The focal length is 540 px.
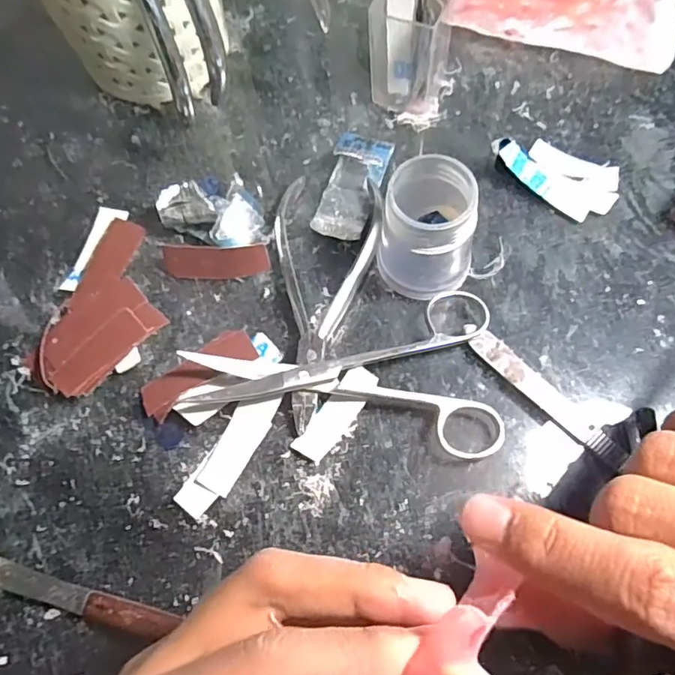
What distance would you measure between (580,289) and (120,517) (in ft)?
0.764

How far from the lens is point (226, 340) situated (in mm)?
253

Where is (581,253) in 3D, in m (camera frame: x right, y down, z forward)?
(0.121, -0.040, 0.267)

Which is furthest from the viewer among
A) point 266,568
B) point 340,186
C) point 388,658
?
point 340,186

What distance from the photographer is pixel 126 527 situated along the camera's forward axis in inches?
8.91

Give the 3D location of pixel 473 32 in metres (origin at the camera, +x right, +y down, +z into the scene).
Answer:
(0.079, -0.173, 0.326)

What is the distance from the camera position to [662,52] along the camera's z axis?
12.11 inches

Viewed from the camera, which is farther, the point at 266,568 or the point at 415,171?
the point at 415,171

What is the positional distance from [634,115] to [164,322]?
0.884 ft

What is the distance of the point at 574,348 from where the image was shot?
248mm

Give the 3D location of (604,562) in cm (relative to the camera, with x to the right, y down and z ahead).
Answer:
(5.3, 4.5, 10.1)

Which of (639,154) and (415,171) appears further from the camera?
(639,154)

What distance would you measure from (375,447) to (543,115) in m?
0.204

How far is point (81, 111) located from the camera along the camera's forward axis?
321 millimetres

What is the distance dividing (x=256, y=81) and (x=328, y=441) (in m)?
0.211

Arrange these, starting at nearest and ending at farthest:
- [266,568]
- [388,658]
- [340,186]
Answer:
[388,658] → [266,568] → [340,186]

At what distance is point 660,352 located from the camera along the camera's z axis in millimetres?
243

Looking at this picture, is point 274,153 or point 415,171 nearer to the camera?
point 415,171

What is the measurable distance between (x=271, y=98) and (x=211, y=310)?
132mm

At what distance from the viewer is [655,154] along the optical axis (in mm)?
288

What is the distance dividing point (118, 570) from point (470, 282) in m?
0.201

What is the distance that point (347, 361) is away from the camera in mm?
237

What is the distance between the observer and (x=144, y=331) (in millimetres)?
257
